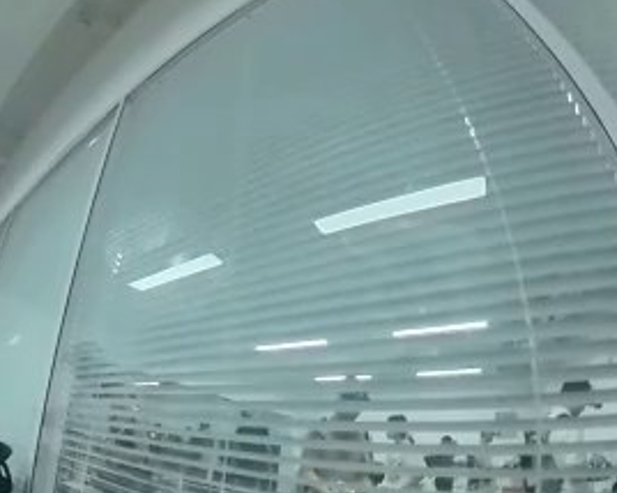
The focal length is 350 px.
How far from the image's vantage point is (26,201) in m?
1.497

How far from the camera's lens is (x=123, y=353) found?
22.64 inches

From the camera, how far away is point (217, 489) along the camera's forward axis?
0.374 metres

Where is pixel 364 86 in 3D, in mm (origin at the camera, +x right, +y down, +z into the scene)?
(100, -262, 607)

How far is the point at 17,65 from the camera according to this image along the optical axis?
1825mm

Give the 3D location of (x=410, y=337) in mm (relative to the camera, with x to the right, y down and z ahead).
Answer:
(114, 93, 384)

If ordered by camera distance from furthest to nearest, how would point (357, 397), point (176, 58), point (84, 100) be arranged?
1. point (84, 100)
2. point (176, 58)
3. point (357, 397)

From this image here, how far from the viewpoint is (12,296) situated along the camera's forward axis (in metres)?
1.023

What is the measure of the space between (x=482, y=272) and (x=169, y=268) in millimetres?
503

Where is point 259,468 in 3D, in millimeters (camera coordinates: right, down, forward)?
(-46, 269, 370)

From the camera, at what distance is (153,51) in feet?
4.173

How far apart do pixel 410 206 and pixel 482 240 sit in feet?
0.319

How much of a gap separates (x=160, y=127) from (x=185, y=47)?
1.204ft

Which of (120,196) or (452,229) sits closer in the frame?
(452,229)

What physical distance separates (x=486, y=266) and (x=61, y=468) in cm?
83.4

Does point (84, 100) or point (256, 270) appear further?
point (84, 100)

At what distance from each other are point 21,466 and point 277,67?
1125 millimetres

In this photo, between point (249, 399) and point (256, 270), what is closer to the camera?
point (249, 399)

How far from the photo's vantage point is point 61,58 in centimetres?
198.6

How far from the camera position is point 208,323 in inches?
20.35

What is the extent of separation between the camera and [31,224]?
124.6 cm

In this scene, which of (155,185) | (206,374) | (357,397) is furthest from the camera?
(155,185)

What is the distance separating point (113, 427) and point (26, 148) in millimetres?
2552
